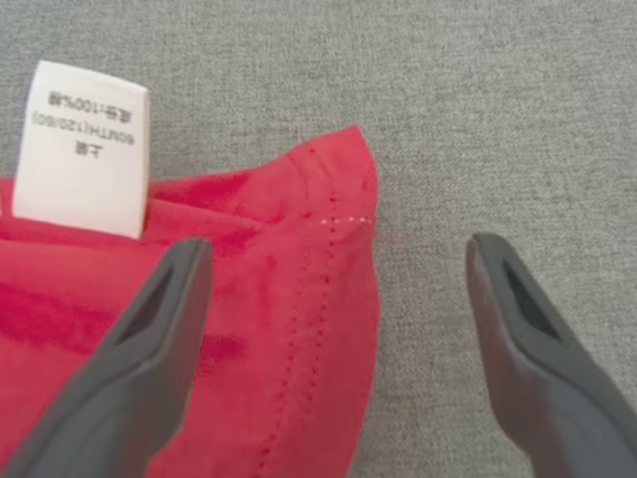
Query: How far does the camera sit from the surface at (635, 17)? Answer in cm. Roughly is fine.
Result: approximately 18 cm
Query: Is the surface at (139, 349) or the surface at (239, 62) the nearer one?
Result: the surface at (139, 349)
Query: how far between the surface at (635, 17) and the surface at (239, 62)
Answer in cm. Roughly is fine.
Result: approximately 12 cm
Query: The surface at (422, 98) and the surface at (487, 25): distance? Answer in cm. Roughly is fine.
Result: approximately 3 cm
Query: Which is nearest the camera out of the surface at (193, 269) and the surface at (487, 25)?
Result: the surface at (193, 269)
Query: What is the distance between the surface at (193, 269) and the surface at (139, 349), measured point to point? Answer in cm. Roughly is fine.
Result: approximately 2 cm
